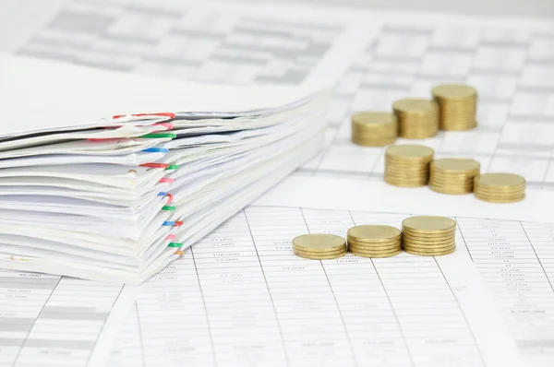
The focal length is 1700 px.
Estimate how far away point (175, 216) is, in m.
0.690
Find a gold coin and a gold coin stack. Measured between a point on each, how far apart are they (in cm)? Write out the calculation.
Gold coin: pixel (319, 242), depth ≈ 70.5 cm
Gold coin stack: pixel (428, 235), depth ≈ 70.2 cm
Difference in the image plane ≈ 4.5 cm
Depth difference = 70.5 − 70.2 = 0.3 cm
Total distance = √(difference in the image plane² + depth difference²) = √(4.5² + 0.3²) = 4.5 cm
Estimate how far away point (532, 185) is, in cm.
78.6
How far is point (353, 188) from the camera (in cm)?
78.5
